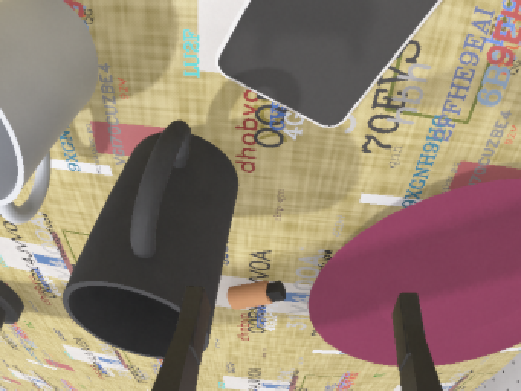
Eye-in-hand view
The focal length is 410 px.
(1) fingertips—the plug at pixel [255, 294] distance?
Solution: 6.9 in
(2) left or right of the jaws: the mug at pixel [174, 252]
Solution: left
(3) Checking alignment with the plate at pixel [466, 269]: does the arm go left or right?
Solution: right
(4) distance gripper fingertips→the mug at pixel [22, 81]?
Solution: 5.4 in
